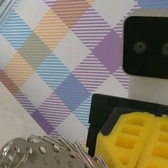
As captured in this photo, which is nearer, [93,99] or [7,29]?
[93,99]

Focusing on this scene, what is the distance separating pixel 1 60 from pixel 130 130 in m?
0.76

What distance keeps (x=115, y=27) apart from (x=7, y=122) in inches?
15.16

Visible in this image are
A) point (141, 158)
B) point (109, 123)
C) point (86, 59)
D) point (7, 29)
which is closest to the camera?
point (141, 158)

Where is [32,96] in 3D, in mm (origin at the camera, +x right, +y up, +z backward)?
(-170, -43, -807)

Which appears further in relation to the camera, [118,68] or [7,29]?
[7,29]

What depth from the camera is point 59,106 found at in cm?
77.9

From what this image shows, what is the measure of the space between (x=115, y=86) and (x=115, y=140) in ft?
1.92

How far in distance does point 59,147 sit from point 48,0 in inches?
26.58

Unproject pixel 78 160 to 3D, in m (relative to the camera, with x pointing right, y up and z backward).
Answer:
(-0.003, -0.036, -0.113)

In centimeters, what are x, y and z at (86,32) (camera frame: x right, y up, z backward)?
(0.6, 14.5, -70.7)

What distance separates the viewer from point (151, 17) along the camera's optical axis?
155 mm

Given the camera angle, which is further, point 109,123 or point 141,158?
point 109,123

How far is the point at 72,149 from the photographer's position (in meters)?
0.11

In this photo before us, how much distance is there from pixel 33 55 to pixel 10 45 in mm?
89

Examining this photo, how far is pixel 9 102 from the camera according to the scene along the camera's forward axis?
0.71 m

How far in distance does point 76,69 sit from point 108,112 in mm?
564

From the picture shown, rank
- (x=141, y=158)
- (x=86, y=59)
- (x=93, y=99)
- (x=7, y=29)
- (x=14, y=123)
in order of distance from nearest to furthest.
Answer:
(x=141, y=158)
(x=93, y=99)
(x=14, y=123)
(x=86, y=59)
(x=7, y=29)

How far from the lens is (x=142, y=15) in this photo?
0.514 ft

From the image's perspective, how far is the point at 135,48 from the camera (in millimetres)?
165

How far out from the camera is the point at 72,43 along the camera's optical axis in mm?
727

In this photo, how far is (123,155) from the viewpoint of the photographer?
0.12m

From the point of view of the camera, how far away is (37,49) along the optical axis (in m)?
0.77
